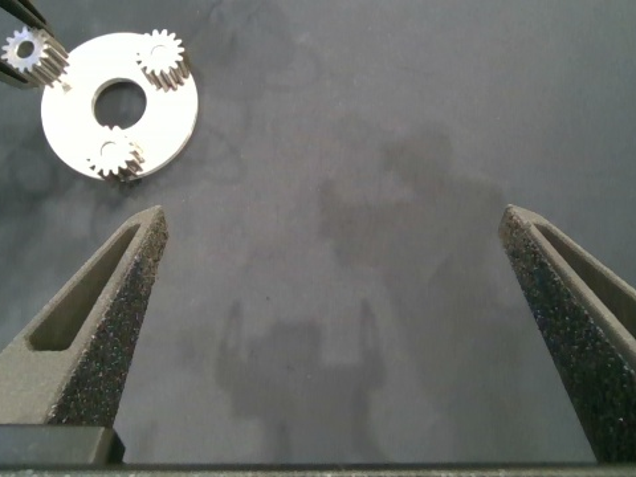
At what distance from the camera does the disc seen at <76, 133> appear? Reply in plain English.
The distance between the camera and the disc seen at <76, 133> comes out to 36.3 cm.

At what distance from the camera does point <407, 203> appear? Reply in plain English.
The distance between the camera and point <407, 203> comes out to 37.5 cm.

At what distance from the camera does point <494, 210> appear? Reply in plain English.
The distance between the camera and point <494, 210> comes out to 37.7 cm.

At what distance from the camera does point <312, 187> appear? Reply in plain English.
The distance between the camera and point <312, 187> comes out to 37.3 cm.

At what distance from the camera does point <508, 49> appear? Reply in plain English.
The distance between the camera and point <508, 49> comes out to 40.3 cm.

